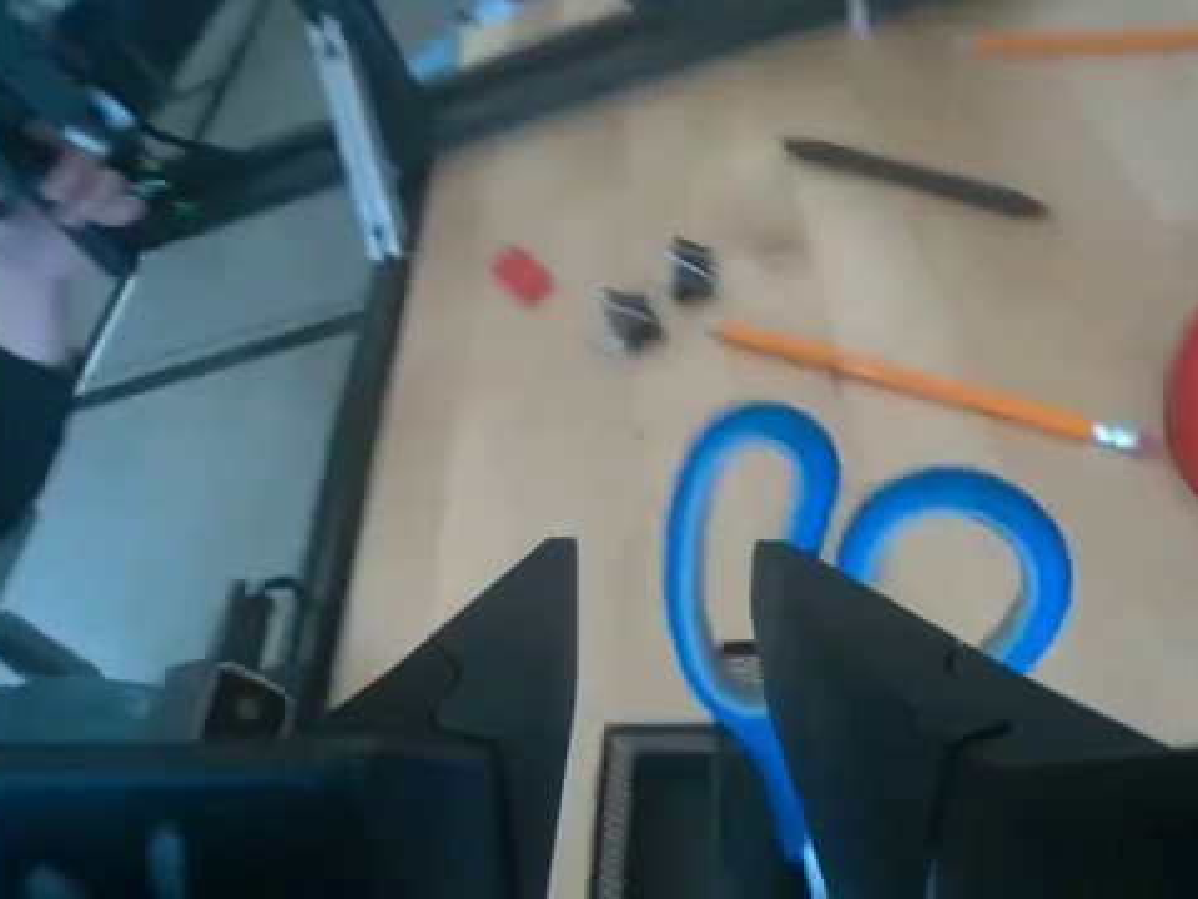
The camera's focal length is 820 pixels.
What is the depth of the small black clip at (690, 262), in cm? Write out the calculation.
True size: about 3.2 cm
Edge pixels: (690, 240), (690, 303)
Apparent size = 303 - 240 = 63 px
Distance from the camera = focal length * true size / apparent size = 820 * 3.2 / 63 = 41.7 cm
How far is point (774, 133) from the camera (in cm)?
46.7
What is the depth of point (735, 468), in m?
0.34
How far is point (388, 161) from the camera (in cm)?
53.9
